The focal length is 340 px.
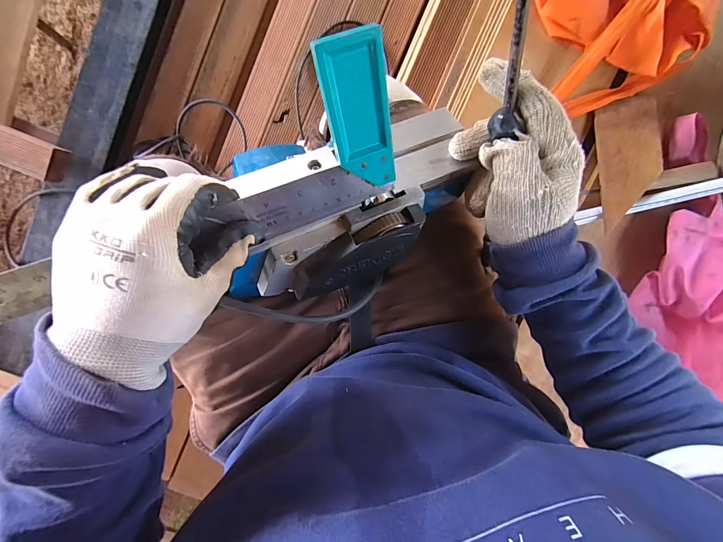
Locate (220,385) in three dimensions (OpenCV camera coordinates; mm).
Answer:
(-140, 114, 336)

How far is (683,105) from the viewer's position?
493 millimetres

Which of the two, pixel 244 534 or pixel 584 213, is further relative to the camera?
pixel 584 213

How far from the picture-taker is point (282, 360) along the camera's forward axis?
1.136ft

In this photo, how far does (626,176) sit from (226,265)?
1.805ft

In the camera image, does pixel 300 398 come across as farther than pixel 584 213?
No

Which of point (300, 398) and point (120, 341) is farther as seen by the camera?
point (300, 398)

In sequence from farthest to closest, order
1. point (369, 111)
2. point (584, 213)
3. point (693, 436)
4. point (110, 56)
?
point (110, 56), point (584, 213), point (693, 436), point (369, 111)

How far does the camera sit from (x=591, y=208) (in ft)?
1.65

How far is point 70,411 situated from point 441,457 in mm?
228

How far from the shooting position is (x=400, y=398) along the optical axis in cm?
26.8

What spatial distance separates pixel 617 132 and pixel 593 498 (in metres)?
0.51

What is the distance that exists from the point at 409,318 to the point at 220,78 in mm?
707

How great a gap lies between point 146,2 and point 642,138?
35.89 inches

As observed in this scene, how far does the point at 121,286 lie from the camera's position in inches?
6.87

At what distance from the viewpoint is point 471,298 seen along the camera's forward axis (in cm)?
36.2

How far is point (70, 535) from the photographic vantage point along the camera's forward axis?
7.90 inches

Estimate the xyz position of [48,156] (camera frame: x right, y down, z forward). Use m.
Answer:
(-0.586, -0.214, 0.630)

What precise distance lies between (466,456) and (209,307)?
20.7cm

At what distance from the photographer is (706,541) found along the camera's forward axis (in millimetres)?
167

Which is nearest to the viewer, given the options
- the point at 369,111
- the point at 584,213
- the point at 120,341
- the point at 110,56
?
the point at 120,341

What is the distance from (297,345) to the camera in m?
0.35

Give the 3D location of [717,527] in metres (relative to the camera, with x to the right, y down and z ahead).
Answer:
(0.180, 0.130, 0.170)
